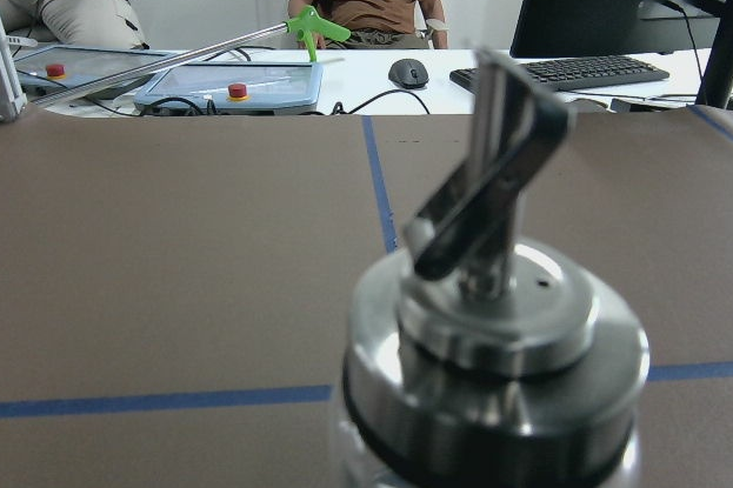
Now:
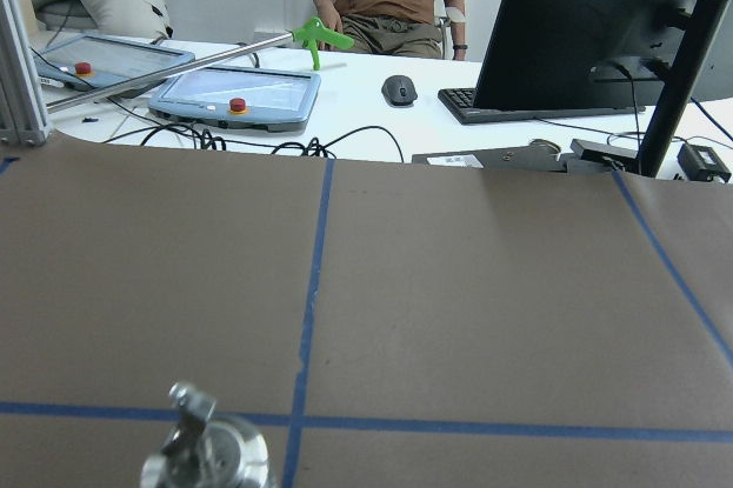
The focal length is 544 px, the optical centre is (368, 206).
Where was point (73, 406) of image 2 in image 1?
[86, 402]
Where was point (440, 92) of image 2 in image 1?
[452, 73]
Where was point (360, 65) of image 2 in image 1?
[359, 58]
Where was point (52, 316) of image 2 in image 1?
[43, 294]
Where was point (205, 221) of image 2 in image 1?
[232, 180]
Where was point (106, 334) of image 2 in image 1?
[123, 308]
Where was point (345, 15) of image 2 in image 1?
hidden
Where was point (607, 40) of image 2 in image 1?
out of view
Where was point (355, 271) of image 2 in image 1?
hidden
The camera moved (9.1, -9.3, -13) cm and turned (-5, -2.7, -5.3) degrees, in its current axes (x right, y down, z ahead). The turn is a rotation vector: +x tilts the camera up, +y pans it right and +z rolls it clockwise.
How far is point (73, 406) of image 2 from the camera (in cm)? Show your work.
In image 1: (86, 402)
Lens distortion: small
Corrected for the turn = (86, 402) rotated by (5, 2.7, 5.3) degrees = (110, 322)
Parallax in y = 322 − 406 = -84 px
Pixels from centre = 322 − 206 = 116 px
Depth = (focal length × move down − pixels from centre × move ahead) / parallax = (544 × (-9.3) − 116 × (-13)) / (-84) = (-5059.2 − (-1508)) / (-84) = -3551.2 / (-84) = 42.3 cm
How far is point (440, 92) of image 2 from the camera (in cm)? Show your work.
In image 1: (452, 73)
Lens distortion: small
Corrected for the turn = (452, 73) rotated by (5, 2.7, 5.3) degrees = (496, 30)
Parallax in y = 30 − 92 = -62 px
Pixels from centre = 30 − 206 = -176 px
Depth = (focal length × move down − pixels from centre × move ahead) / parallax = (544 × (-9.3) − (-176) × (-13)) / (-62) = (-5059.2 − 2288) / (-62) = -7347.2 / (-62) = 118.5 cm
